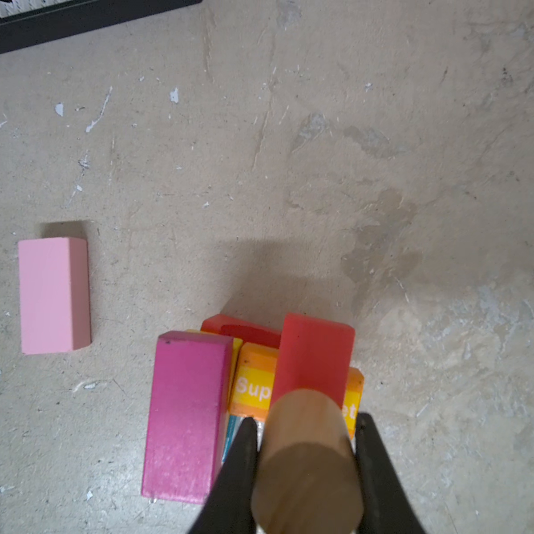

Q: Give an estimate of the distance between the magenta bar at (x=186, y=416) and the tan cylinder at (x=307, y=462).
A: Around 6.7 cm
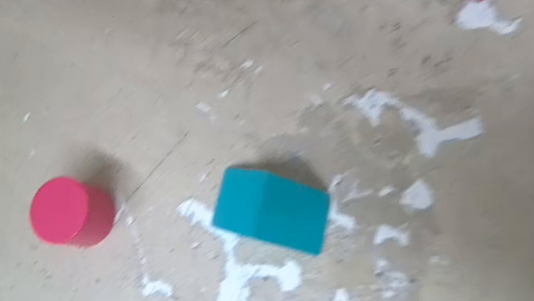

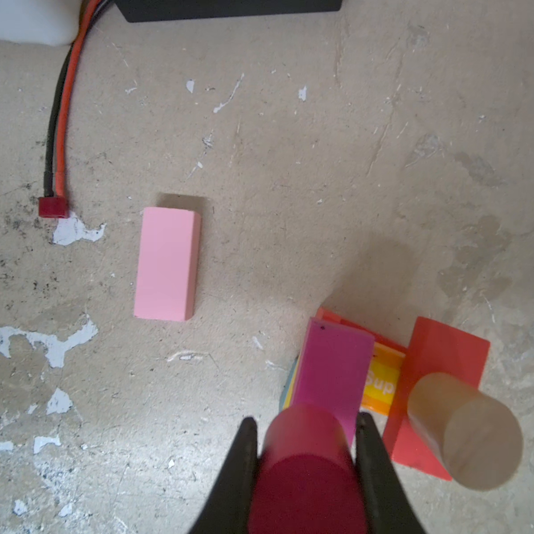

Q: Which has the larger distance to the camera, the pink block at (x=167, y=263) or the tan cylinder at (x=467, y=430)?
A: The pink block
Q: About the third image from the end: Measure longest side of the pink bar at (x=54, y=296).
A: Around 6.0 cm
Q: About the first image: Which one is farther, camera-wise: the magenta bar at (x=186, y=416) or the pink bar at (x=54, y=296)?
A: The pink bar
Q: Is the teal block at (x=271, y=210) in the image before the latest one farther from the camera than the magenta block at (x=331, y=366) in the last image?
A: Yes
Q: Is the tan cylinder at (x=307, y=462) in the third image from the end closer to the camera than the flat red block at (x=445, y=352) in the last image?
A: Yes
